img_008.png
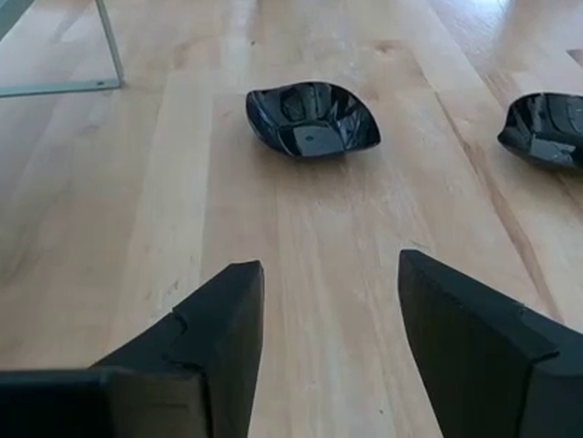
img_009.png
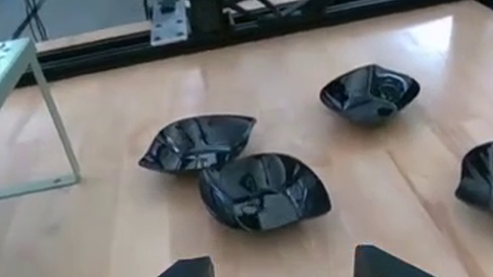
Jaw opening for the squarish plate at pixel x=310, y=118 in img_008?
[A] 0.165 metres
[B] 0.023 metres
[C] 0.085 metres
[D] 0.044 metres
[C]
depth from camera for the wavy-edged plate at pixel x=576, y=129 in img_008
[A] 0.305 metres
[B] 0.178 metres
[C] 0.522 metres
[A]
